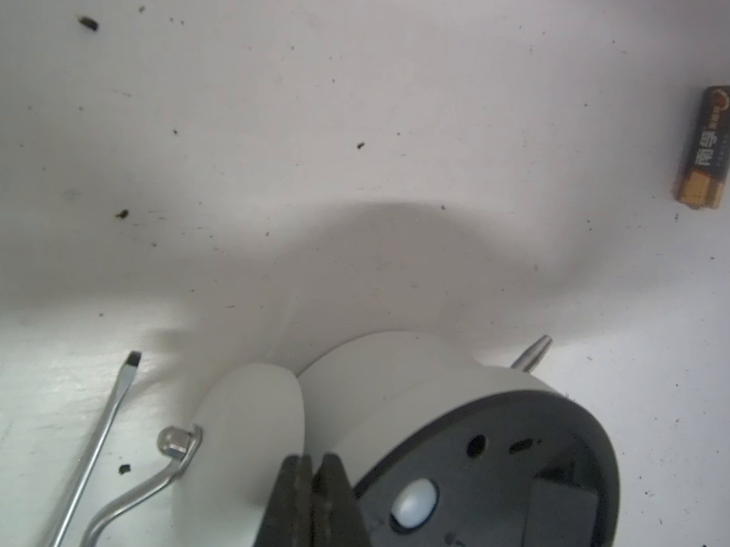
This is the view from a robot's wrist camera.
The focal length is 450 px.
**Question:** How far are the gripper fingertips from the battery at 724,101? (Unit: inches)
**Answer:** 8.6

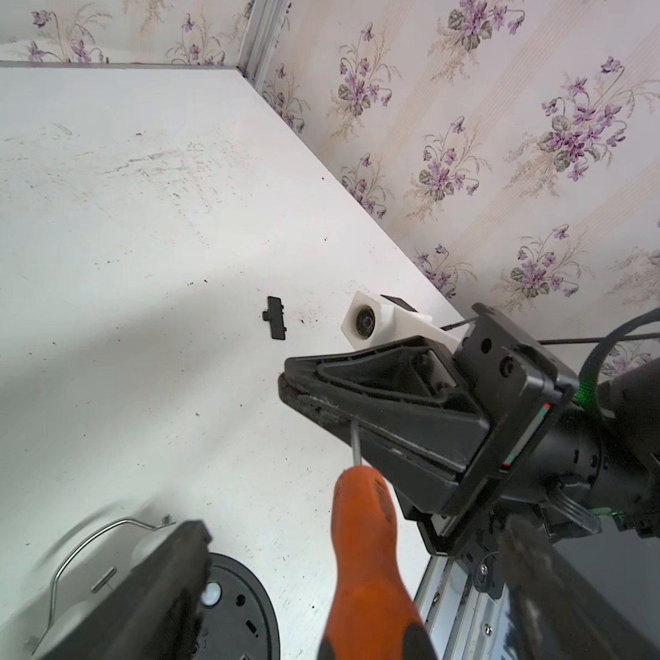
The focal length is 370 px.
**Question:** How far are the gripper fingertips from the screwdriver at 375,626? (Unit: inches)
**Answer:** 1.0

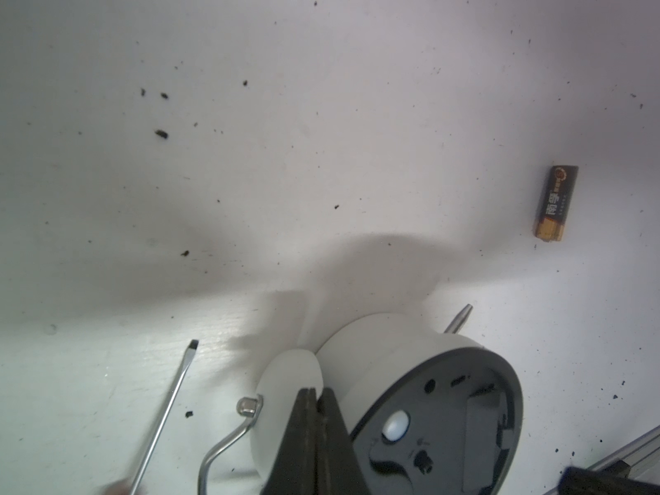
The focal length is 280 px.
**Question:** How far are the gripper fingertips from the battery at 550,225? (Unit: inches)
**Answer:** 7.9

